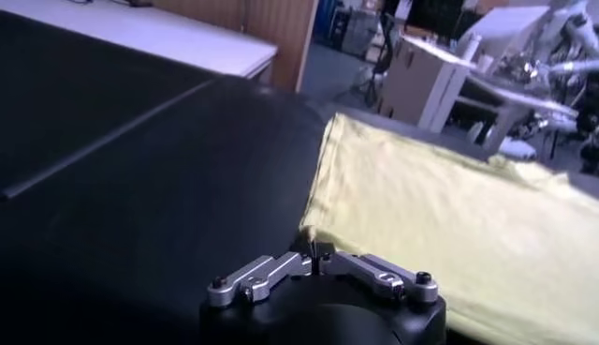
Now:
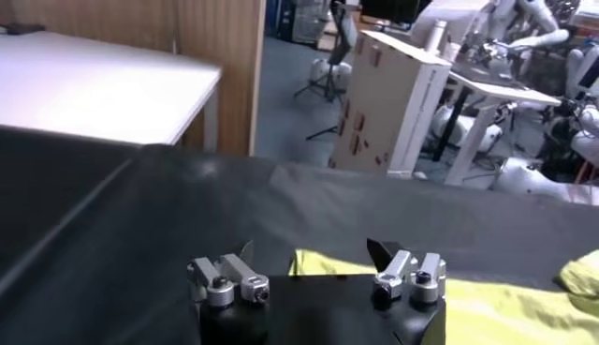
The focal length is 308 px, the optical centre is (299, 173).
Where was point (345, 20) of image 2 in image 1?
[393, 32]
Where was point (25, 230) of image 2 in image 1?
[165, 93]
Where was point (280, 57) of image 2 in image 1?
[328, 62]
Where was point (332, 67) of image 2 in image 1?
[375, 75]
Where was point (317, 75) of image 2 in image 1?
[360, 81]
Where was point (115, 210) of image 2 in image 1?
[210, 96]
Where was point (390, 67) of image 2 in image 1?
[419, 67]
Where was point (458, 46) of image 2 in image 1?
[492, 59]
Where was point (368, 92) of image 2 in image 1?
[399, 89]
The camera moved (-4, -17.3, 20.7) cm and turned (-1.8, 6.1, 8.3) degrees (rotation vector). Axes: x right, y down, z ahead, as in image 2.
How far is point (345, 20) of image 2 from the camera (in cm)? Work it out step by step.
Match in image 1: (393, 32)
Lens distortion: small
Without the rotation = (393, 32) rotated by (1.8, -6.1, -8.3) degrees = (338, 14)
Disparity in x = 338 − 345 = -7 px, too small to triangulate
Depth by eye ≈ 305.1 cm
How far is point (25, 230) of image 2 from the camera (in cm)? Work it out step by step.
Match in image 1: (165, 93)
Lens distortion: small
Without the rotation = (165, 93) rotated by (1.8, -6.1, -8.3) degrees = (111, 102)
Disparity in y = 102 − 230 = -128 px
Pixels from centre = 102 − 173 = -71 px
Depth = (focal length × move down − pixels from centre × move ahead) ÷ disparity = (308 × (-17.3) − (-71) × 20.7) ÷ (-128) = (-5328.4 − (-1469.7)) ÷ (-128) = -3858.7 ÷ (-128) = 30.1 cm
